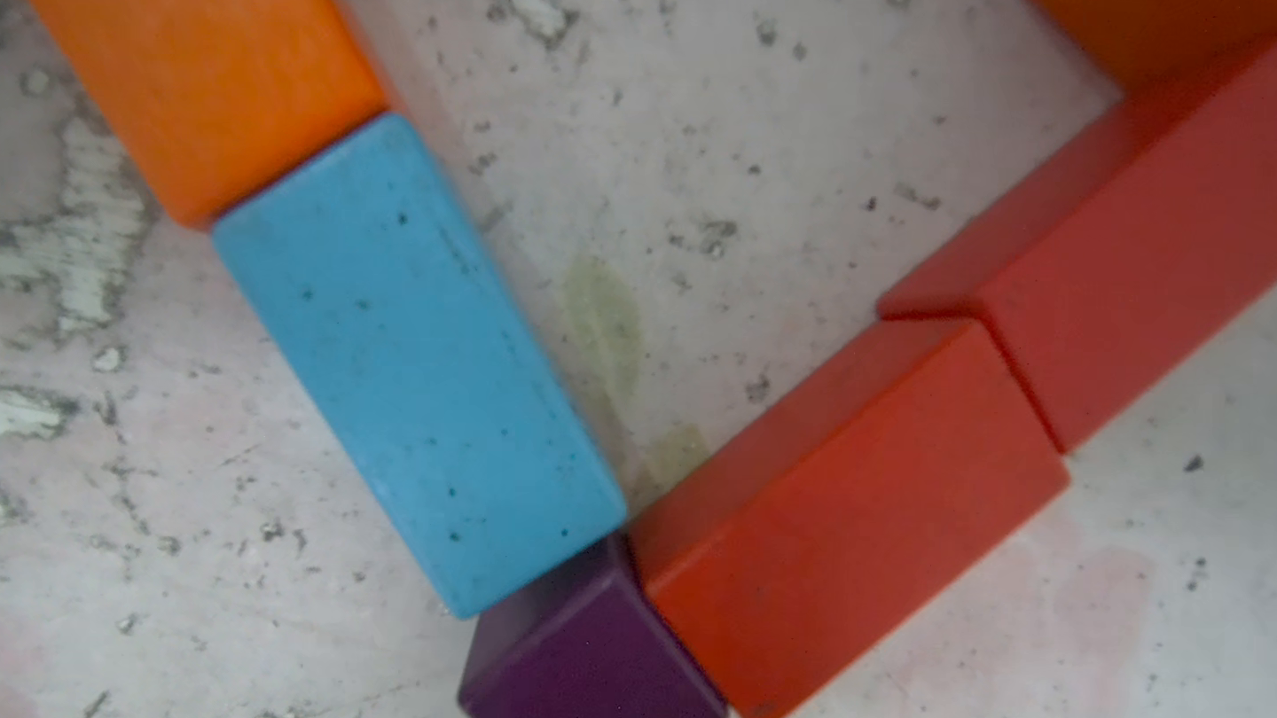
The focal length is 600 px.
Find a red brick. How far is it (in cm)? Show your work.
Location: (855, 512)
Opposite edges: (682, 640), (1008, 377)
Span in pixels = √((1008 − 682)² + (640 − 377)²) = 419 px
True span ≈ 5.8 cm
Distance = focal length × true span / span in pixels = 600 × 5.8 / 419 = 8.3 cm
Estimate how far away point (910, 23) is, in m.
0.104
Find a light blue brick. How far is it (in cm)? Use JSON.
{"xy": [412, 353], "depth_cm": 7.7}
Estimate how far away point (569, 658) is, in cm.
8.2
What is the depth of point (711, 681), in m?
0.086
